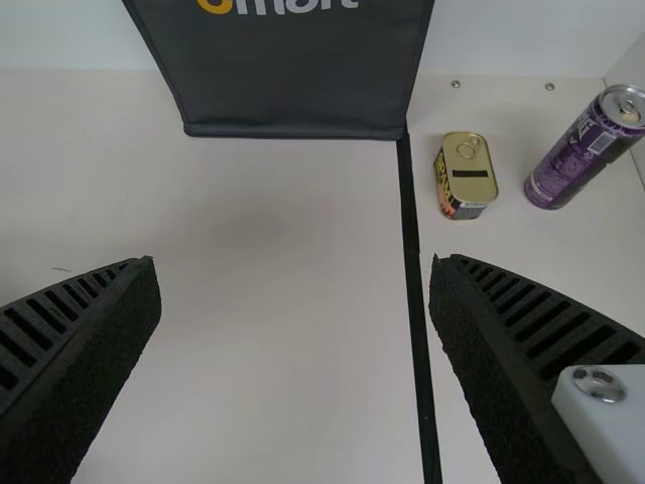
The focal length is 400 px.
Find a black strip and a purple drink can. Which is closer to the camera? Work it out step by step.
Black strip: at (406, 178), depth ≈ 51.4 cm
Purple drink can: at (610, 126), depth ≈ 36.7 cm
Depths: 36.7 < 51.4
Closer to the camera: purple drink can
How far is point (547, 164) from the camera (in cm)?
45.4
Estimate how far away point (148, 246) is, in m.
0.470
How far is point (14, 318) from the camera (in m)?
0.082
